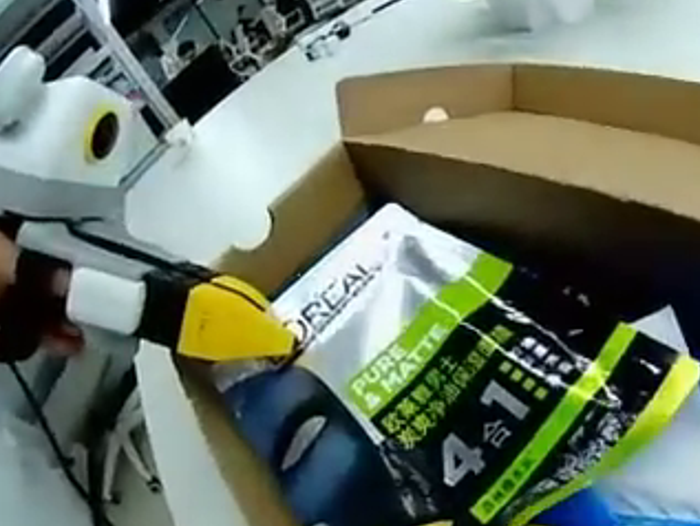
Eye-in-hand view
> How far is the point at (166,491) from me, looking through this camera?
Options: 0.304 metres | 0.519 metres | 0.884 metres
0.304 metres
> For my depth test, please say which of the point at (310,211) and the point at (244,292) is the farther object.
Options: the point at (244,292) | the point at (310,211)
the point at (310,211)
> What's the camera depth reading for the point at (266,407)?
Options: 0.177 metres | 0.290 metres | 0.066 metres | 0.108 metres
0.177 metres
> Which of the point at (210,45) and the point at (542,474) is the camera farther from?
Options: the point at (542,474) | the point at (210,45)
the point at (210,45)
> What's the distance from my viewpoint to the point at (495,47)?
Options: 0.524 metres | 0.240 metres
0.524 metres
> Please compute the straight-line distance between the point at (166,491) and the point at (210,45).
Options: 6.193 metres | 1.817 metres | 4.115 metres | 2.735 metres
2.735 metres
